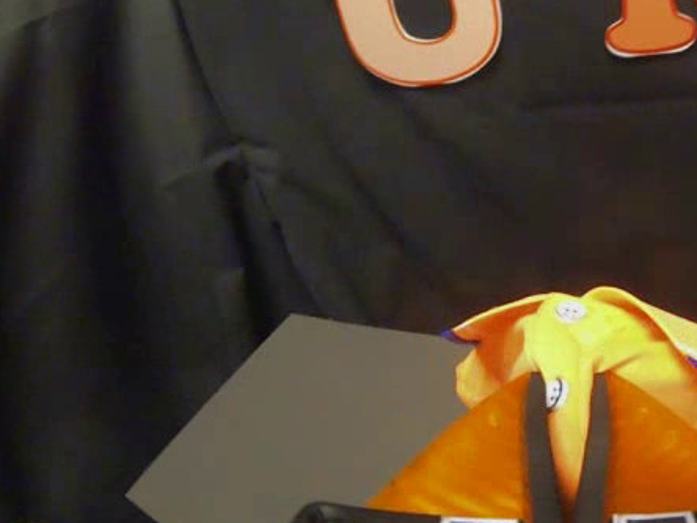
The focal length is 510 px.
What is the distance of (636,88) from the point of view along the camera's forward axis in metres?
0.523

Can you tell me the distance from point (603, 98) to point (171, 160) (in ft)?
2.356

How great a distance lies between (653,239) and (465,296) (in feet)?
1.261

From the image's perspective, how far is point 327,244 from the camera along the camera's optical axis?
39.48 inches

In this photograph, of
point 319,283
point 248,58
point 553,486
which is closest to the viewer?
point 553,486

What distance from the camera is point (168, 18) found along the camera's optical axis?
31.35 inches

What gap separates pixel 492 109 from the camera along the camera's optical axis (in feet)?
2.168

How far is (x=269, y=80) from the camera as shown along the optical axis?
0.847 metres

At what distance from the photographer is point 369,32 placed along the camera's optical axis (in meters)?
0.686

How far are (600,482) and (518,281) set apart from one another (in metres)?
0.798

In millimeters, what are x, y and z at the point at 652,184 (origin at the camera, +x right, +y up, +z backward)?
(414, 115, -597)

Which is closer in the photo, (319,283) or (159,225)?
(159,225)

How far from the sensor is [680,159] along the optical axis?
0.550m

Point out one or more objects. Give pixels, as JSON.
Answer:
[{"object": "grey board", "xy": [288, 437]}, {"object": "orange shirt", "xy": [633, 374]}]

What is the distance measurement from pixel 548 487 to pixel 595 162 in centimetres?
65.0

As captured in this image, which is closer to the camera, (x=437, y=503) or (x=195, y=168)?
(x=437, y=503)

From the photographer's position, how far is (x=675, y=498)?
0.075 metres

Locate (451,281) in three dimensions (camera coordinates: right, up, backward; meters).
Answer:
(0.190, -0.043, -0.935)
